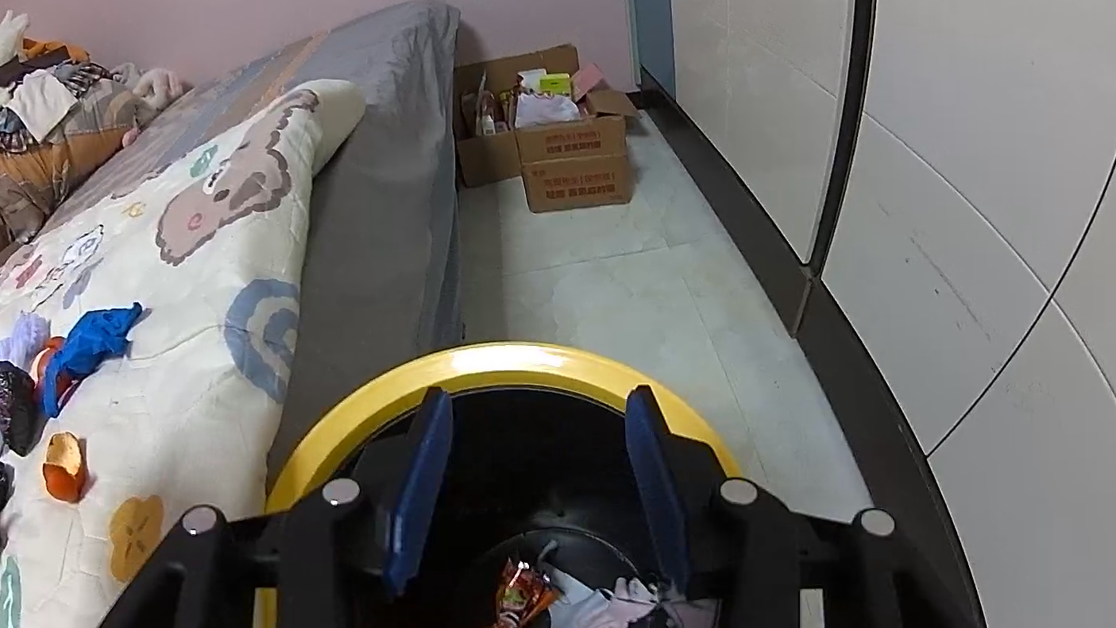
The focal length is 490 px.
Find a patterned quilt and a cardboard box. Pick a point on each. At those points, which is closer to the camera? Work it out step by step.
Patterned quilt: pixel (176, 423), depth ≈ 22.7 cm
Cardboard box: pixel (591, 179), depth ≈ 127.4 cm
Depths: 22.7 < 127.4
Answer: patterned quilt
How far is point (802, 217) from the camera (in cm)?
76.7
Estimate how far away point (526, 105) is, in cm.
121.0
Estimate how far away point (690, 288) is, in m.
1.057
